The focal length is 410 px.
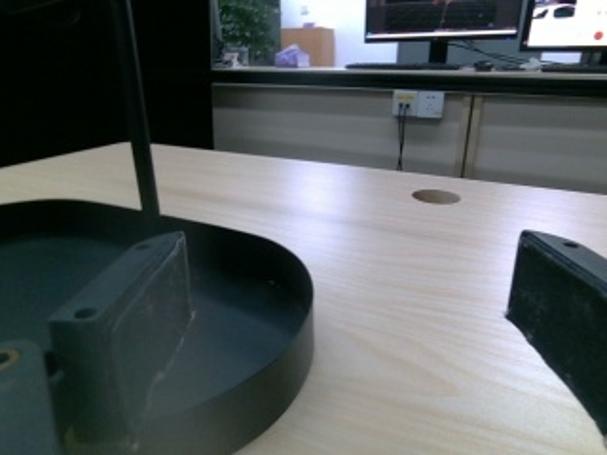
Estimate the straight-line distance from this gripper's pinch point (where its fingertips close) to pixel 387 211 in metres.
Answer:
0.286

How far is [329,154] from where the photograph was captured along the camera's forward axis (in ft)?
5.348

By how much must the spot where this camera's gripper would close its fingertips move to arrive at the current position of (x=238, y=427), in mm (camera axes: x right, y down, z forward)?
(-35, 65, 35)

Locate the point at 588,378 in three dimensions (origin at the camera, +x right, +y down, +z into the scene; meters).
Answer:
(0.053, 0.028, 0.074)

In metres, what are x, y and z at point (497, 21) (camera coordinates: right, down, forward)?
(0.700, -0.740, 1.453)

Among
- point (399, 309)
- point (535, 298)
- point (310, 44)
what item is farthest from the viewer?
point (310, 44)

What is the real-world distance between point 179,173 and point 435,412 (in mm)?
451

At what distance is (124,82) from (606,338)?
0.861ft

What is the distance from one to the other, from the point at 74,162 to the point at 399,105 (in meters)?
1.086

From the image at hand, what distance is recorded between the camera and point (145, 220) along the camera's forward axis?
0.279 m

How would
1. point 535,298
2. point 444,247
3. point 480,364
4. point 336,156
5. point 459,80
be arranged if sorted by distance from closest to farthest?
point 535,298 → point 480,364 → point 444,247 → point 459,80 → point 336,156

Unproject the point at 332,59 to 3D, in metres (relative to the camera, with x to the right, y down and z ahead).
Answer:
(0.154, -0.866, 2.118)

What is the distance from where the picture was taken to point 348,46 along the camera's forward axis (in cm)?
211.9

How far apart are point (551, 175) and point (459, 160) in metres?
0.282

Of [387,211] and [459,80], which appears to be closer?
[387,211]

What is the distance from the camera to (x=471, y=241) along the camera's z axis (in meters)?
0.326

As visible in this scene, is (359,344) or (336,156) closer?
(359,344)

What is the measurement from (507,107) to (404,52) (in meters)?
0.751

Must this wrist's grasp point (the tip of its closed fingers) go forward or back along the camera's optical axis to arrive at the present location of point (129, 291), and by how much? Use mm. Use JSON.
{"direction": "back", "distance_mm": 40}

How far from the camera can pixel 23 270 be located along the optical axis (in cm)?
28.2

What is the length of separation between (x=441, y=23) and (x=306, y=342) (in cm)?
168.5

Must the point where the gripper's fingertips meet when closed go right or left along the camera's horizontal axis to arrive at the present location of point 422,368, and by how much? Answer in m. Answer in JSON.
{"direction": "right", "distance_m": 0.044}

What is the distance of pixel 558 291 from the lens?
8.1cm

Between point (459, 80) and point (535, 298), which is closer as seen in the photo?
point (535, 298)

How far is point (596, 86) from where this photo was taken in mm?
1032

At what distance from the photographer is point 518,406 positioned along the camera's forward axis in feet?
0.560

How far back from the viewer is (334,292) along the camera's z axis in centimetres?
25.8
